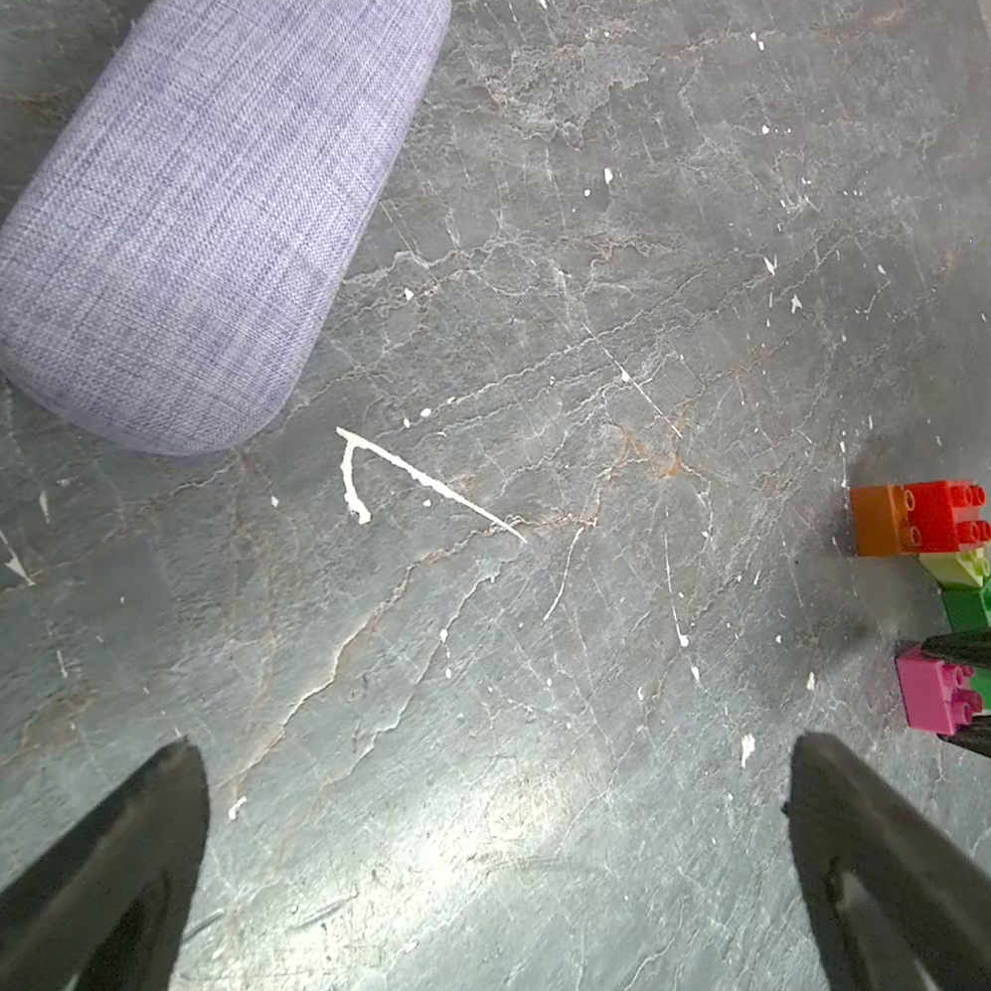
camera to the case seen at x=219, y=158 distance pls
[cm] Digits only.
13.7
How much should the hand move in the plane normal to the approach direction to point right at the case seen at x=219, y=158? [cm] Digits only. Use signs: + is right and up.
[-5.7, 6.9]
